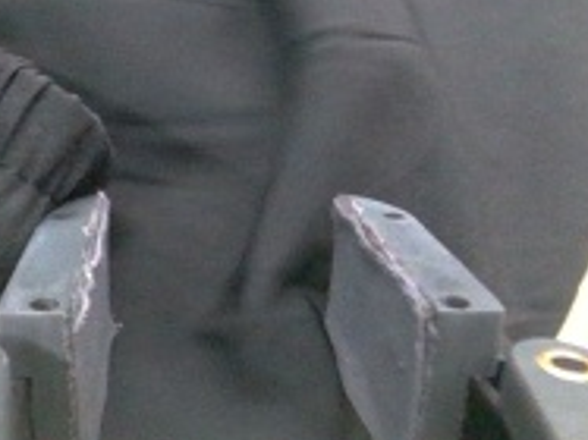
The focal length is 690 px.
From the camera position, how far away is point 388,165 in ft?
0.565

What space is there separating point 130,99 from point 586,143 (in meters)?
0.119

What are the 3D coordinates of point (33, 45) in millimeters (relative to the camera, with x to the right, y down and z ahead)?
(-64, -43, 160)

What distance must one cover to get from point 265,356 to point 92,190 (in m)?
0.048

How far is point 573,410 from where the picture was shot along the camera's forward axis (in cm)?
6.9

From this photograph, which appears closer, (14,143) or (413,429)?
(413,429)

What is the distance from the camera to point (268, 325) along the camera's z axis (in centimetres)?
14.1

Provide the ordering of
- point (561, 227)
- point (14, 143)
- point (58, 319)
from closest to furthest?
point (58, 319), point (14, 143), point (561, 227)

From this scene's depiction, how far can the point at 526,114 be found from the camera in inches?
7.69

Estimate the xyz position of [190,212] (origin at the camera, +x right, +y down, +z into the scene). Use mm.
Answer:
(-25, -2, 159)

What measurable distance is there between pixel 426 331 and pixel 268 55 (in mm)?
110

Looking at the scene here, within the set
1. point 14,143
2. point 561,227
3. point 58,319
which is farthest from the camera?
point 561,227

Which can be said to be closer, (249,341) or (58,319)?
(58,319)

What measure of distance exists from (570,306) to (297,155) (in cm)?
7.6

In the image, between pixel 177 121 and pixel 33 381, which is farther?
pixel 177 121

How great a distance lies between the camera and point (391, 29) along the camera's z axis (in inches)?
7.26

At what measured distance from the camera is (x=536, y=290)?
180mm

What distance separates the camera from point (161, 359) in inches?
5.24

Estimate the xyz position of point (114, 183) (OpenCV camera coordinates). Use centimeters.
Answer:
(-4.3, -0.9, 15.8)

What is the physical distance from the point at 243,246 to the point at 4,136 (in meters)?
0.058

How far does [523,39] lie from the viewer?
0.204m

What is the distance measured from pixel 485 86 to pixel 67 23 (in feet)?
0.367

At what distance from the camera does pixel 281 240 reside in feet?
0.495
